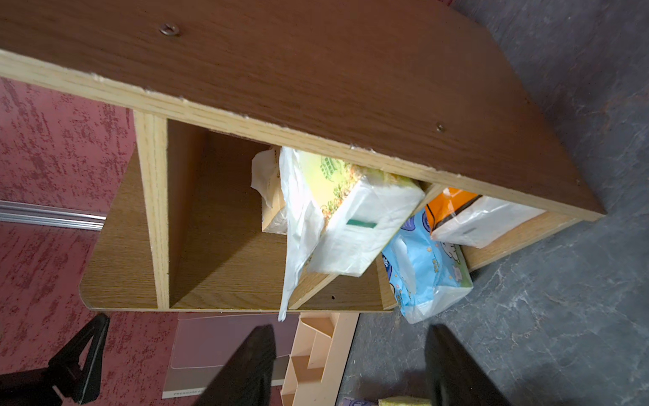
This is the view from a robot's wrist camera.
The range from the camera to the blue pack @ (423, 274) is 32.2 centimetres.
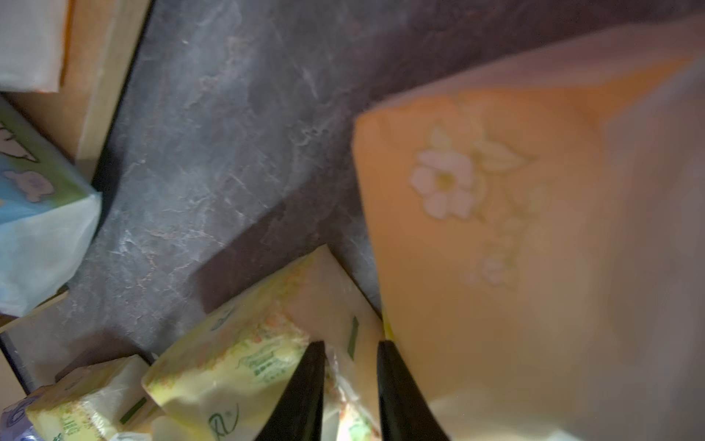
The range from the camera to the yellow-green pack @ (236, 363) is 10.0 centimetres.
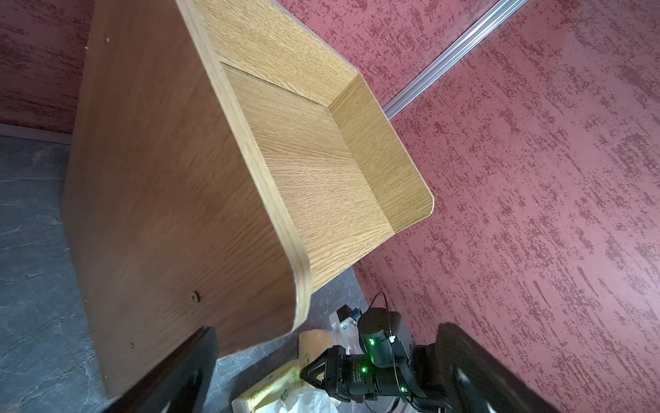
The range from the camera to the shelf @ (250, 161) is 10.2 centimetres.
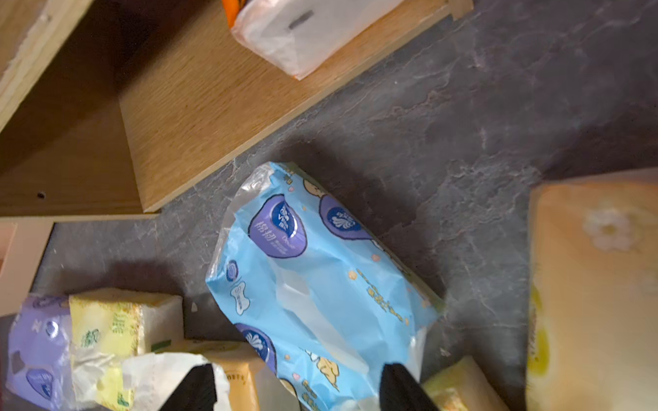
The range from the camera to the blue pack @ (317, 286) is 19.5 centimetres.
